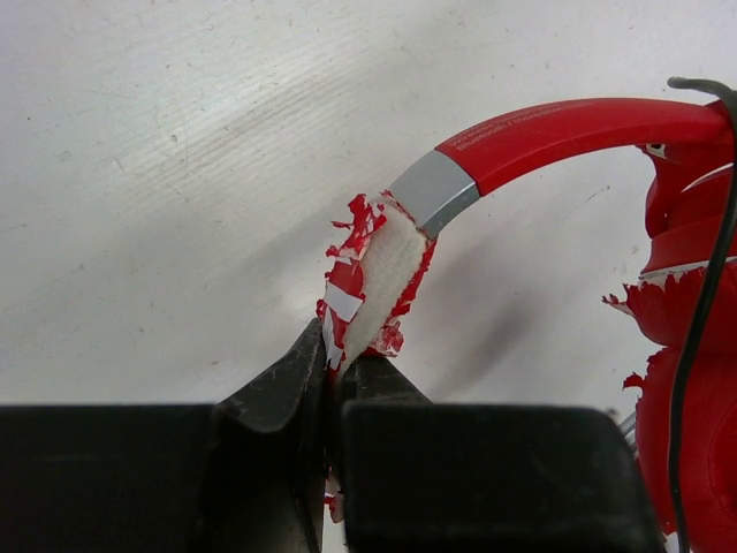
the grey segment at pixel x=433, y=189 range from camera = 9.4 cm
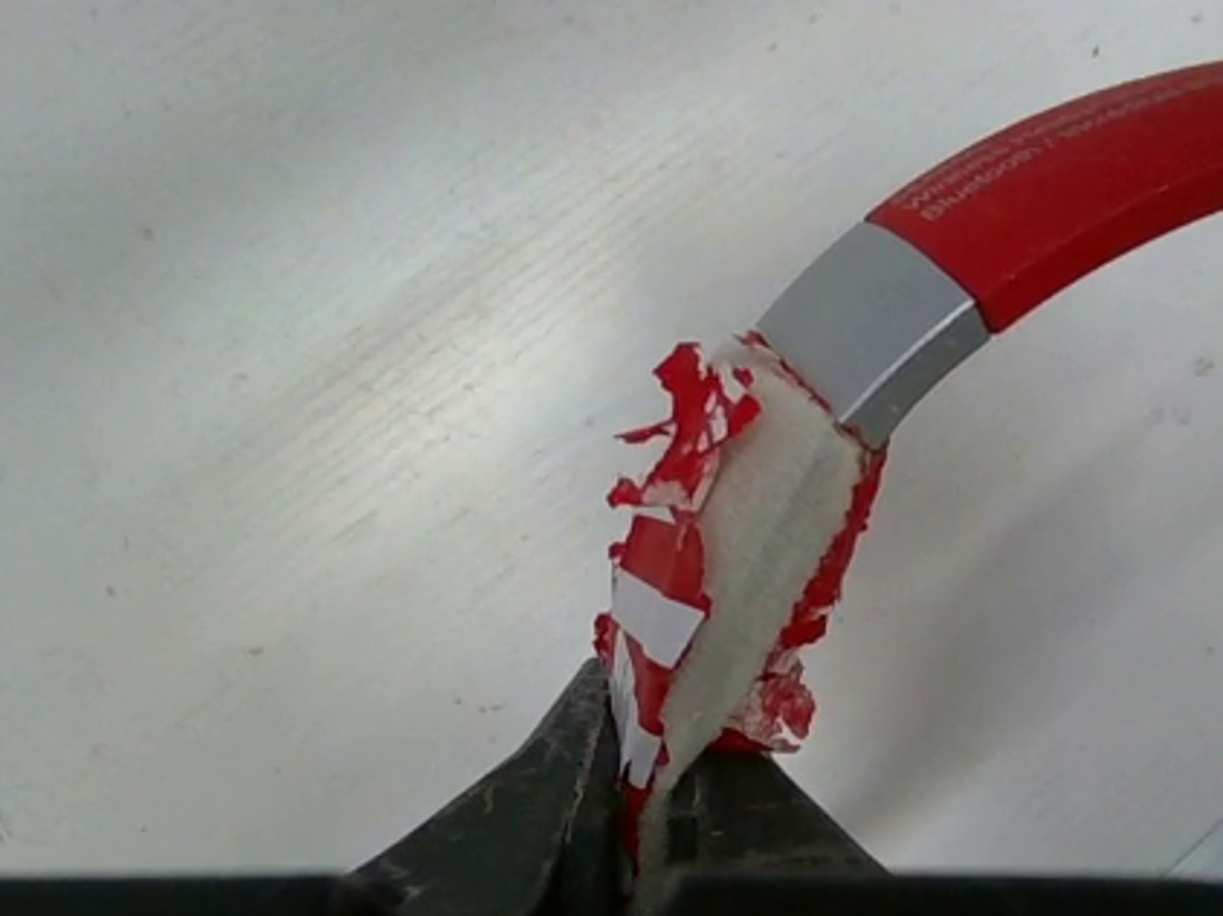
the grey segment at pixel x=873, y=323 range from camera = 9.4 cm
